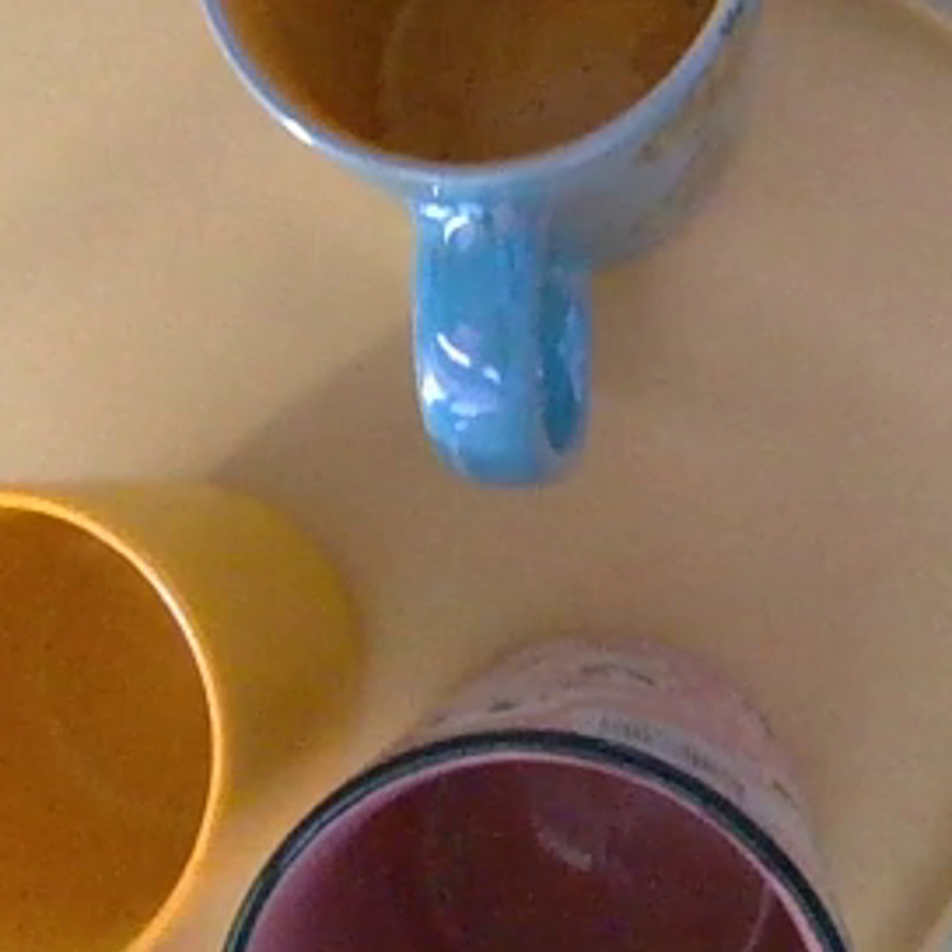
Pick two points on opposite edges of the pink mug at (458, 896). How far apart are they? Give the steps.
Real size ≈ 7.4 cm
Endpoints: (246, 896), (820, 896)
Size in pixels = 820 - 246 = 574 px
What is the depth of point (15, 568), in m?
0.28
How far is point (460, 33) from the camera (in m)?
0.30
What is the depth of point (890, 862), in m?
0.28
